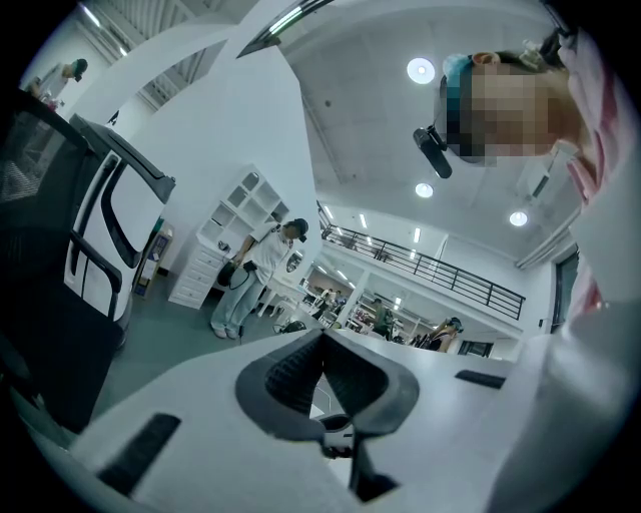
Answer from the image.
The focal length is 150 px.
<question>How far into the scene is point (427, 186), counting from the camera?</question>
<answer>about 3.57 metres</answer>
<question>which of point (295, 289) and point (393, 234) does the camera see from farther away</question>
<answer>point (393, 234)</answer>
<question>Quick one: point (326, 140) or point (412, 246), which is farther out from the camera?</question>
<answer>point (412, 246)</answer>
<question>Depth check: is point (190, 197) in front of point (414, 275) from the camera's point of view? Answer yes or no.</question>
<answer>yes</answer>
